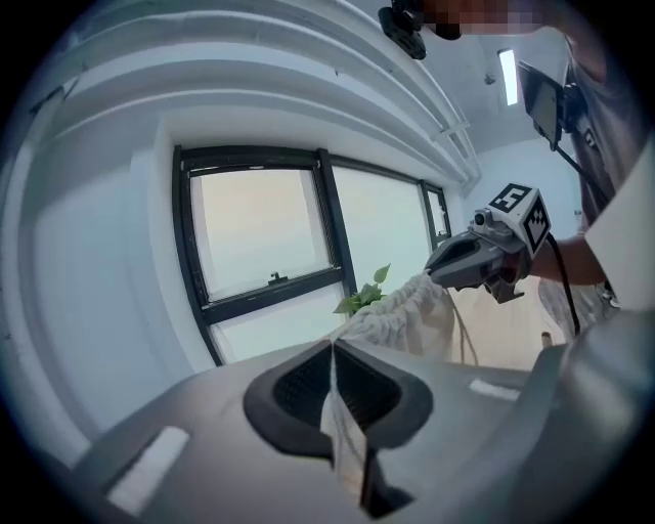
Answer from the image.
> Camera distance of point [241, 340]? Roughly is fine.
about 29 inches
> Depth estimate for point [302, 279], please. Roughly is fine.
about 35 inches
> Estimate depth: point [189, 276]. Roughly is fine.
about 22 inches
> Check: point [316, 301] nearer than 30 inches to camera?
nope
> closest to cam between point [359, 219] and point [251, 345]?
point [251, 345]
